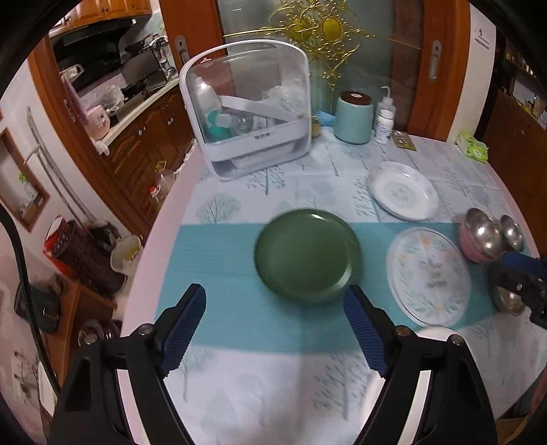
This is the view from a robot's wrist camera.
**Question:** What's the camera depth reading for the spot at pixel [403, 203]? No need to be exact.
**Answer:** 39cm.

**Question:** What is the distance between the camera and the spot at pixel [343, 360]? No need to be exact.
**Answer:** 25cm.

**Question:** Can you tell how far the spot at pixel [426, 333] is from the camera? No need to be exact.
**Answer:** 23cm.

**Question:** Along the viewing direction, how far away is the spot at pixel [326, 97]? No need to be exact.
**Answer:** 55cm.

